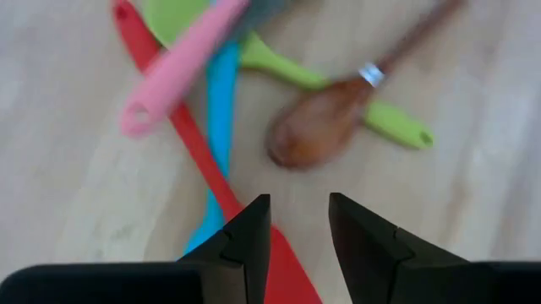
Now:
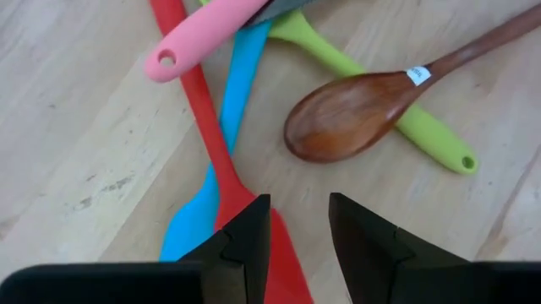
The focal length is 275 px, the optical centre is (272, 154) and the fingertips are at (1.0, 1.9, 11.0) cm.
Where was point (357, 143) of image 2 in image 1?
[332, 145]
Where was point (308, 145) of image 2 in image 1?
[290, 156]
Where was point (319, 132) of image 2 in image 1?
[297, 143]
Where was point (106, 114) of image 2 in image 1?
[97, 166]
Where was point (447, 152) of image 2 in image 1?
[407, 133]
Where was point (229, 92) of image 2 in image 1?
[212, 123]
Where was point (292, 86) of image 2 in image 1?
[267, 104]
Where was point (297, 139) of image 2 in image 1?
[281, 153]
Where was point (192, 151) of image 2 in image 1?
[189, 182]
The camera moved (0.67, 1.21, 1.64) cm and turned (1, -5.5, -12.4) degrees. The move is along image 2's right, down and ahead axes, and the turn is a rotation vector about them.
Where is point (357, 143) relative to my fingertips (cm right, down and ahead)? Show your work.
Match in image 1: (332, 145)
Lens distortion: small
Corrected for the turn = (332, 145) rotated by (-1, 5.5, 12.4) degrees = (360, 166)
Shift in y = 166 − 143 = 23 px
Pixels from centre = 166 − 154 = 12 px
Depth = (focal length × move down − pixels from centre × move ahead) / shift = (275 × 1.21 − 12 × 1.64) / 23 = (332.75 − 19.68) / 23 = 313.07 / 23 = 13.6 cm
Right of the camera = (x − centre x) × depth / focal length = (357 − 272) × 13.6 / 275 = 4.2 cm
Down from the camera = (y − centre y) × depth / focal length = (143 − 154) × 13.6 / 275 = -0.5 cm
From the fingertips = (right, down, depth) − fingertips = (4.2, -0.5, 13.6) − (1.0, 1.9, 11.0) = (3.2, -2.4, 2.6) cm
Between the fingers? no
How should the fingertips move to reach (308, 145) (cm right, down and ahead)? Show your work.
Match in image 1: (290, 156)
Lens distortion: small
Corrected for the turn = (290, 156) rotated by (-1, 5.5, 12.4) degrees = (315, 168)
Shift in y = 168 − 145 = 23 px
Pixels from centre = 168 − 154 = 14 px
Depth = (focal length × move down − pixels from centre × move ahead) / shift = (275 × 1.21 − 14 × 1.64) / 23 = (332.75 − 22.96) / 23 = 309.79 / 23 = 13.5 cm
Right of the camera = (x − centre x) × depth / focal length = (308 − 272) × 13.5 / 275 = 1.8 cm
Down from the camera = (y − centre y) × depth / focal length = (145 − 154) × 13.5 / 275 = -0.4 cm
From the fingertips = (right, down, depth) − fingertips = (1.8, -0.4, 13.5) − (1.0, 1.9, 11.0) = (0.8, -2.3, 2.5) cm
Between the fingers? no
